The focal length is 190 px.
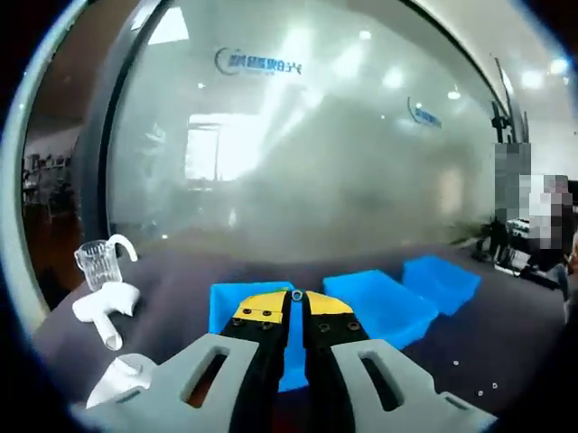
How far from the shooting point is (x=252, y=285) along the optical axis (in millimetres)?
263

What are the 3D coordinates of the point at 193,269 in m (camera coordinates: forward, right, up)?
(0.376, -0.227, -0.134)

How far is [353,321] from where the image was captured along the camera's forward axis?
0.243ft

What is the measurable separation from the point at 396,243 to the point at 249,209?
499 mm

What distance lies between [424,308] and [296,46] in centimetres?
67.6

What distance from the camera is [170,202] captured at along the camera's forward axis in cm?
40.3

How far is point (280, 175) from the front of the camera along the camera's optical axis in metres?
0.46

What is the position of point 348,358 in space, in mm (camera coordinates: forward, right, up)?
(50, 19, -52)

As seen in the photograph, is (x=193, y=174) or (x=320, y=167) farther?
(x=320, y=167)

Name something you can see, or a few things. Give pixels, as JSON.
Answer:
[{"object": "small nut", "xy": [296, 295]}]

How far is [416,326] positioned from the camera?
17.1 cm

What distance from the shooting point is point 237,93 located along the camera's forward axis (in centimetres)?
40.0

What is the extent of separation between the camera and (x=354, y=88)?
47.0 centimetres

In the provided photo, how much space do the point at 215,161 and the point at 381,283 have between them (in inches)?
17.35

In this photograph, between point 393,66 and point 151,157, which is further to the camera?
point 393,66

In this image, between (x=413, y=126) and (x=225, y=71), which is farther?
(x=413, y=126)

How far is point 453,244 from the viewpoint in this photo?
0.72 metres

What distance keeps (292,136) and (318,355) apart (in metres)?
0.46
